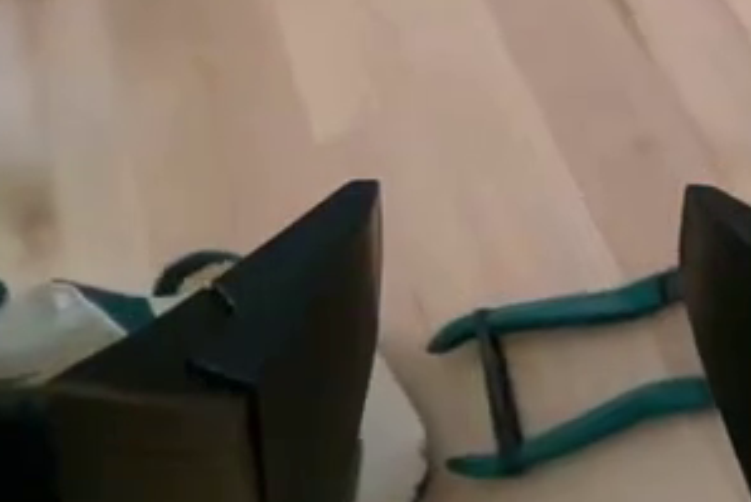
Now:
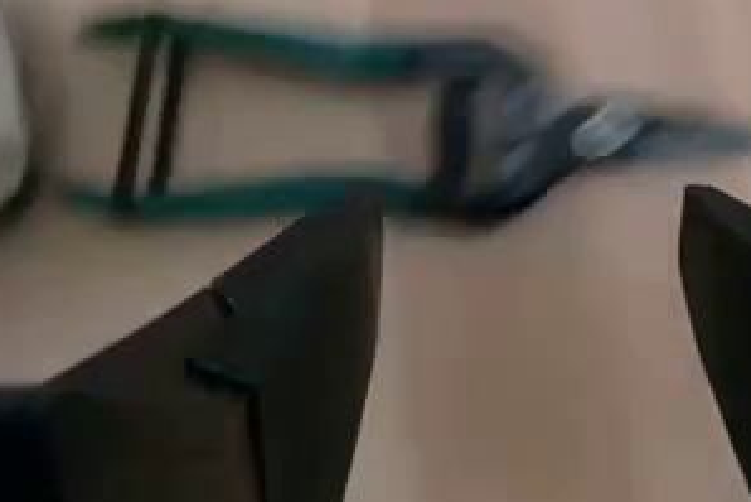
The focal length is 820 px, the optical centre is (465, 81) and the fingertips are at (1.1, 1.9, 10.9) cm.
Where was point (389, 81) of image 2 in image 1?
[651, 309]
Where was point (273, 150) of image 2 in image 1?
[587, 390]
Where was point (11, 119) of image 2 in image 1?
[416, 425]
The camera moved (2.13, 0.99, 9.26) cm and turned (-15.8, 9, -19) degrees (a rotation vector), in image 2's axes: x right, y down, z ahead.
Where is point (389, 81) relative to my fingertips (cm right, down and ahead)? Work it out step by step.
Match in image 1: (651, 309)
Lens distortion: small
Without the rotation = (651, 309) rotated by (15.8, -9, 19) degrees = (473, 103)
Shift in x = 473 - 389 = 84 px
Pixels from centre = 473 - 465 = 8 px
Depth = (focal length * move right - pixels from centre * move ahead) / shift = (820 * 2.13 - 8 * 9.26) / 84 = (1746.6 - 74.08) / 84 = 1672.52 / 84 = 19.9 cm
Right of the camera = (x - centre x) * depth / focal length = (389 - 465) * 19.9 / 820 = -1.8 cm
Down from the camera = (y - centre y) * depth / focal length = (81 - 81) * 19.9 / 820 = 0.0 cm
Offset = (right, down, depth) - fingertips = (-1.8, 0.0, 19.9) - (1.1, 1.9, 10.9) = (-2.9, -1.9, 9.0) cm
If I closed now, would that point be between the fingertips? no
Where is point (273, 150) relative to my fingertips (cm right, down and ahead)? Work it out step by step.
Match in image 1: (587, 390)
Lens distortion: small
Without the rotation = (587, 390) rotated by (15.8, -9, 19) degrees = (391, 154)
Shift in x = 391 - 273 = 118 px
Pixels from centre = 391 - 465 = -74 px
Depth = (focal length * move right - pixels from centre * move ahead) / shift = (820 * 2.13 - (-74) * 9.26) / 118 = (1746.6 - (-685.24)) / 118 = 2431.84 / 118 = 20.6 cm
Right of the camera = (x - centre x) * depth / focal length = (273 - 465) * 20.6 / 820 = -4.8 cm
Down from the camera = (y - centre y) * depth / focal length = (150 - 81) * 20.6 / 820 = 1.7 cm
Offset = (right, down, depth) - fingertips = (-4.8, 1.7, 20.6) - (1.1, 1.9, 10.9) = (-5.9, -0.2, 9.7) cm
If I closed now, would that point be between the fingertips? no
